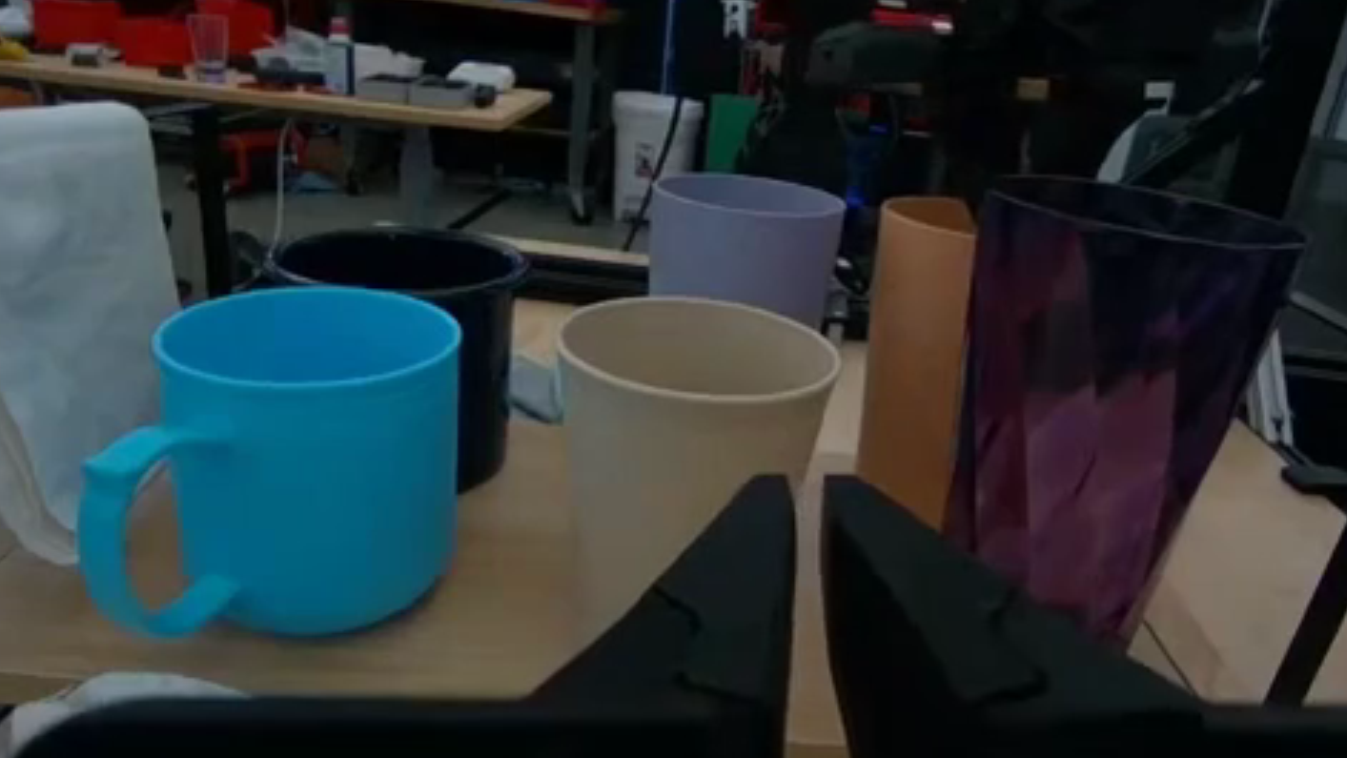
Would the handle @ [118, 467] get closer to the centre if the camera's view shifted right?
No.

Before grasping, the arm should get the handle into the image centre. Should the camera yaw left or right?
Left.

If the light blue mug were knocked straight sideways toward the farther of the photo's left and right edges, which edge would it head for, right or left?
Right.

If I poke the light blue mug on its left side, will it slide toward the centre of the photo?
Yes.

